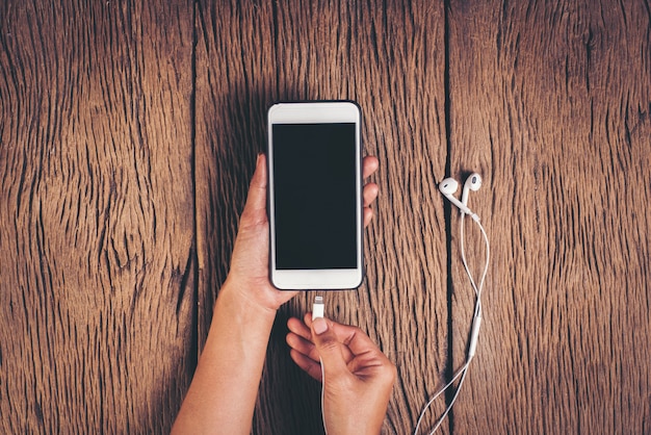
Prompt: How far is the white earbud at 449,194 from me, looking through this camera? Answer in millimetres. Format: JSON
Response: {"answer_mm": 664}

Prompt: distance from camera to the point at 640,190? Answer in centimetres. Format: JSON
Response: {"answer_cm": 67.7}

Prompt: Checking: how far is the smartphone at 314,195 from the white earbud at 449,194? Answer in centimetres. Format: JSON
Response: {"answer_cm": 11.6}

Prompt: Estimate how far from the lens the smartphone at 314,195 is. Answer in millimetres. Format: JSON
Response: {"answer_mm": 634}

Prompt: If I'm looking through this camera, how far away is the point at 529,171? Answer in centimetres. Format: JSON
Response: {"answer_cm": 67.5}

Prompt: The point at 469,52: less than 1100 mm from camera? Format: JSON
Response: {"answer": true}

